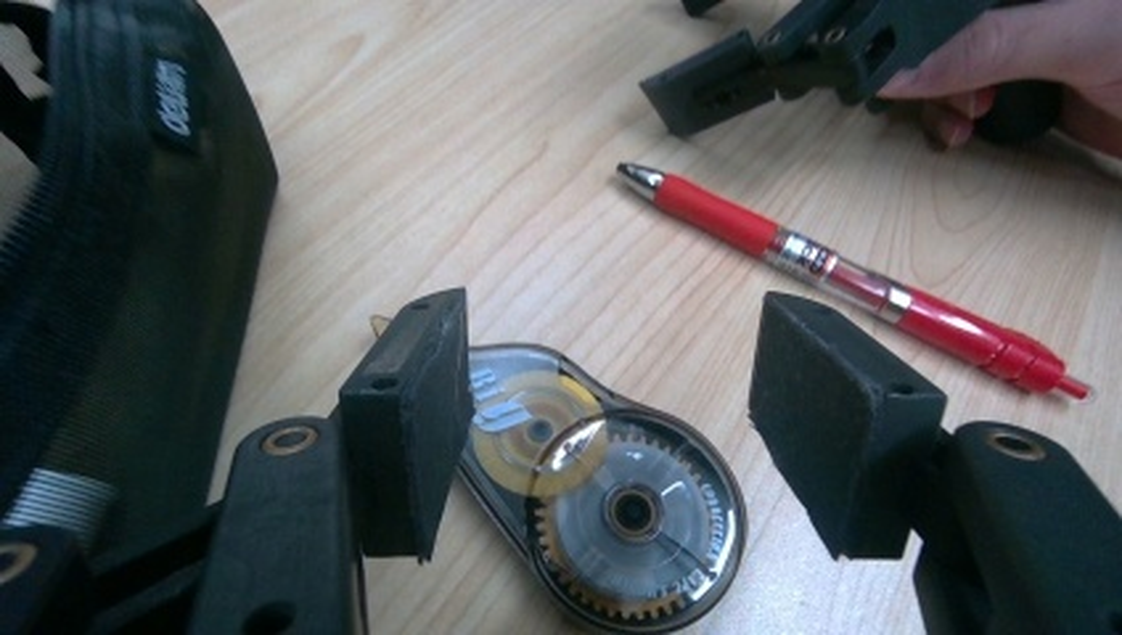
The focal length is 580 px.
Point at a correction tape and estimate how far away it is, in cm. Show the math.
Position in the image: (602, 482)
Edges: (539, 578), (635, 404)
Span in the image = √((635 - 539)² + (578 - 404)²) = 199 px
True span ≈ 4.4 cm
Distance = focal length · true span / span in the image = 580 · 4.4 / 199 = 12.8 cm
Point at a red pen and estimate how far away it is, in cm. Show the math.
Position in the image: (988, 345)
Edges: (626, 178), (1092, 393)
Span in the image = √((1092 - 626)² + (393 - 178)²) = 513 px
True span ≈ 14.5 cm
Distance = focal length · true span / span in the image = 580 · 14.5 / 513 = 16.4 cm
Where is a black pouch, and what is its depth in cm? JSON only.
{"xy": [133, 228], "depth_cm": 8.8}
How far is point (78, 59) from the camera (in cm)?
9.2
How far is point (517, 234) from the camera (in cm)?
18.0
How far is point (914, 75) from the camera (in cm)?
17.2
